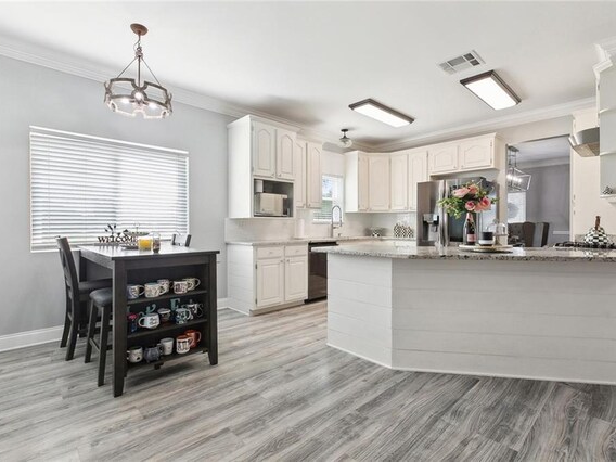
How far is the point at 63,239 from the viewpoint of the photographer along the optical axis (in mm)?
2549

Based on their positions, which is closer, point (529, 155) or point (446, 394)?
point (446, 394)

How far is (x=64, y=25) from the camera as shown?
8.64 ft

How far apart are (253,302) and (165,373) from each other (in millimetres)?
1693

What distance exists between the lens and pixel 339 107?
449 cm

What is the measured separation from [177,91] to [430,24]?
9.14 feet

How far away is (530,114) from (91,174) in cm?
556

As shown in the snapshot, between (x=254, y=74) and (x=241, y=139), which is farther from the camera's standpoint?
(x=241, y=139)

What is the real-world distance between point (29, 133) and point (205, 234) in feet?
6.51

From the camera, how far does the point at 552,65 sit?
3.31m

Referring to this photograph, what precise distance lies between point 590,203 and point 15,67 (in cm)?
598

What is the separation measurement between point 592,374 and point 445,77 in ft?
9.79

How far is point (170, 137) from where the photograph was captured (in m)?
3.92

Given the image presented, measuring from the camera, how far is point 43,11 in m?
2.47

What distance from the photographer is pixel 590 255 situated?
86.5 inches

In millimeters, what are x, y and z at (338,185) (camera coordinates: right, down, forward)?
(566, -828, 6084)

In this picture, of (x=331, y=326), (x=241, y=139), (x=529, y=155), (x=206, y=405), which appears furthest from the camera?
(x=529, y=155)

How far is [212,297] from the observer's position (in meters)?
2.58

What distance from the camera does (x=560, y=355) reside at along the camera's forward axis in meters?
2.36

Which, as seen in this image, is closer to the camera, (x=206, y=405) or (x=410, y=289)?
(x=206, y=405)

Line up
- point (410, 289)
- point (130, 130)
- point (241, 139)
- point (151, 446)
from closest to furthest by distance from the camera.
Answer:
point (151, 446), point (410, 289), point (130, 130), point (241, 139)

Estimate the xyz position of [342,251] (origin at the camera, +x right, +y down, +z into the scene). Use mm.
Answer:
(286, 169, 2780)

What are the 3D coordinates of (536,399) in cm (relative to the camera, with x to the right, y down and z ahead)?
(144, 107, 211)
